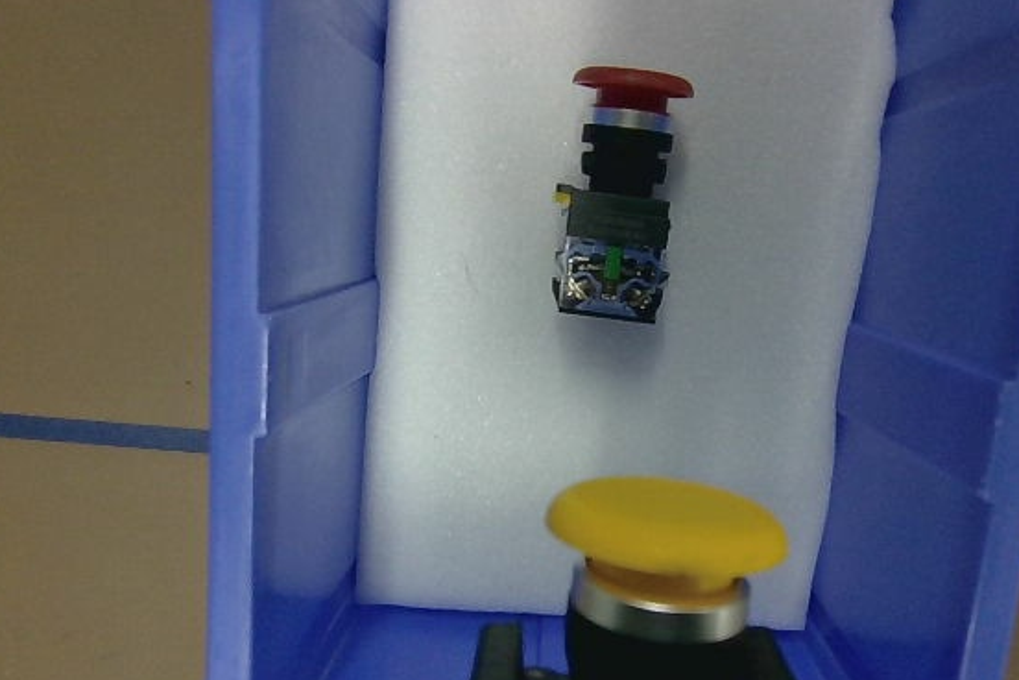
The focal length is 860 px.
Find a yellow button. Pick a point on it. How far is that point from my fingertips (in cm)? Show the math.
Where the fingertips would meet: pixel (637, 674), depth ≈ 16.0 cm
Yellow button: pixel (704, 534), depth ≈ 14.1 cm
Ahead = object depth - fingertip depth = 14.1 - 16.0 = -1.9 cm
Right of the fingertips ≈ 0.9 cm
Down from the fingertips ≈ -3.0 cm
Total distance = √(ahead² + right² + down²) = √((-1.9)² + 0.9² + (-3.0)²) = 3.7 cm
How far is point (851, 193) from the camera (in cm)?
29.9
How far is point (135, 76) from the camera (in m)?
0.32
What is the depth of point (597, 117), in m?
0.27
